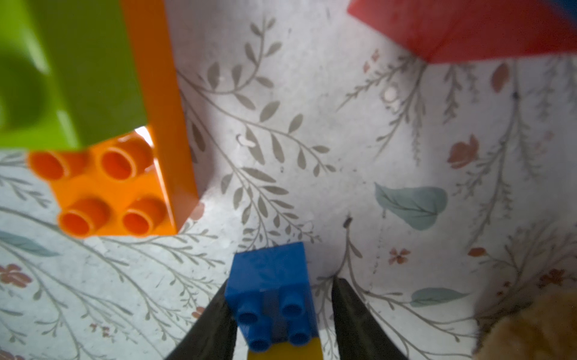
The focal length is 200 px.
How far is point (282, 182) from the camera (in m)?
0.078
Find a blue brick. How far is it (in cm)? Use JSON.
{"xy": [268, 274], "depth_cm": 7.7}
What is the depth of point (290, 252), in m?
0.085
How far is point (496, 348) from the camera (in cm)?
8.9
